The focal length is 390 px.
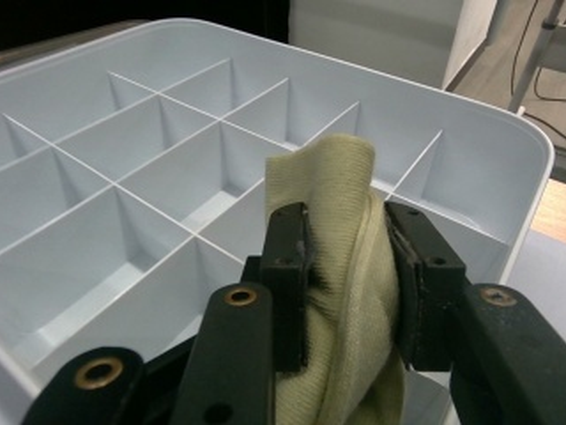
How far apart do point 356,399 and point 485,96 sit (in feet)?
6.782

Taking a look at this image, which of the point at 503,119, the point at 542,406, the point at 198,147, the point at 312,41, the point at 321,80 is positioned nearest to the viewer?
the point at 542,406

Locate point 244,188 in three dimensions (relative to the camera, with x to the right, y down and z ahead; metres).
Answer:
(-0.026, -0.017, 0.275)

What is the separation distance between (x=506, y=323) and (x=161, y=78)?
338mm

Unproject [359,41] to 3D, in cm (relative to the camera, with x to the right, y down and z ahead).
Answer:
(33.5, -74.0, 164.1)

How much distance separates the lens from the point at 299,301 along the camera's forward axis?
7.5cm

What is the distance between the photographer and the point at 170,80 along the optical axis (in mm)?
343

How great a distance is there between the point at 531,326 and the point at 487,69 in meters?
2.332

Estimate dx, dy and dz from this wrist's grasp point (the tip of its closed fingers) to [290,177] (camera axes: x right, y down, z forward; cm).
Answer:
(-1.4, -2.0, 1.2)

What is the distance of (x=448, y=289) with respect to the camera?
0.244 feet

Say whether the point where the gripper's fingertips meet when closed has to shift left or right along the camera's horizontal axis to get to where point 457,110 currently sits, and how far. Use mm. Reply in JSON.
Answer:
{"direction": "right", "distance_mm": 88}

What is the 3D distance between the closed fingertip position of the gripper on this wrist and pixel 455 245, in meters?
0.101

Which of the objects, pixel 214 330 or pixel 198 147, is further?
pixel 198 147

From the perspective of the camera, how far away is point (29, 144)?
261 millimetres

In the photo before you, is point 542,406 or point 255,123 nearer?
point 542,406

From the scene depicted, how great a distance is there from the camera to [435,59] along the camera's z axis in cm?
151.7

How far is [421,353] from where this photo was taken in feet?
0.255

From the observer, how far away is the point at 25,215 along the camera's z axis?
24.1 cm

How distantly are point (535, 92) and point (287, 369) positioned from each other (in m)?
2.247

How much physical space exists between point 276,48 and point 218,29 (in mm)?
59

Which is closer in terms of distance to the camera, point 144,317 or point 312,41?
point 144,317

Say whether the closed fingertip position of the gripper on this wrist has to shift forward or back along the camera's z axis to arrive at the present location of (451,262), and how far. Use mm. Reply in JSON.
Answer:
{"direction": "back", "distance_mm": 36}

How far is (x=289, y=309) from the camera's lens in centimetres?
7.5

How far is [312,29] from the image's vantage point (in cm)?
172.6

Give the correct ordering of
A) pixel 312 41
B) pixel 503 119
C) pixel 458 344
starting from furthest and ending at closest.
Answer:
pixel 312 41, pixel 503 119, pixel 458 344

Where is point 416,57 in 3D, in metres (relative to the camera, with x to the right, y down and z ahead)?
(0.555, -0.642, 1.553)

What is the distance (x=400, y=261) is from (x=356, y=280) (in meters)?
0.012
